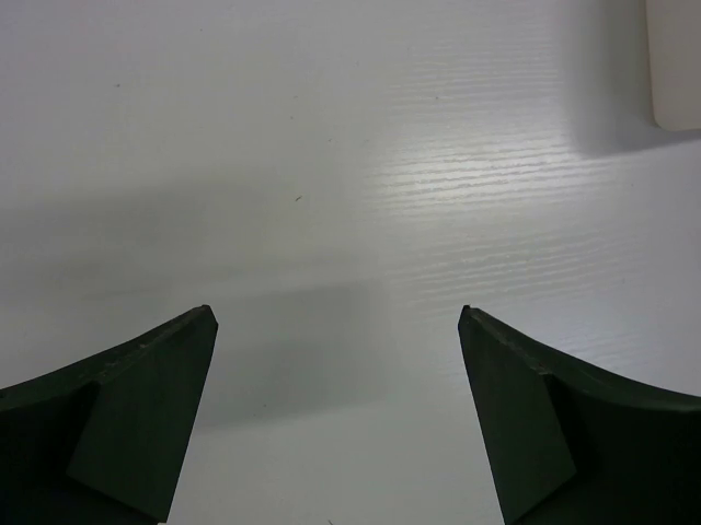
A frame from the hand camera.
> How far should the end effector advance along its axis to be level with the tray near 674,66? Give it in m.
About 0.122 m.
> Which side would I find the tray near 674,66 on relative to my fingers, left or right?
Right.
